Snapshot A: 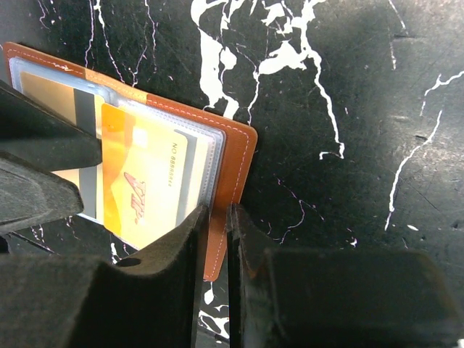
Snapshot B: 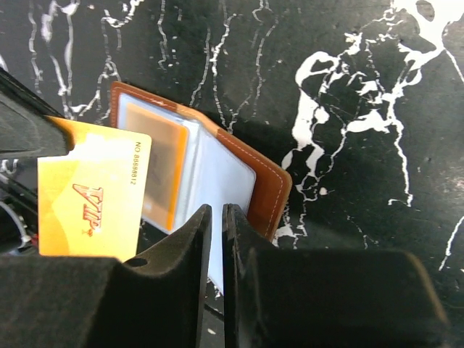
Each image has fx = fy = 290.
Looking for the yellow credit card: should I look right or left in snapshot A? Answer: left
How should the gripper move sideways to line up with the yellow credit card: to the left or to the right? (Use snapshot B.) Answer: left
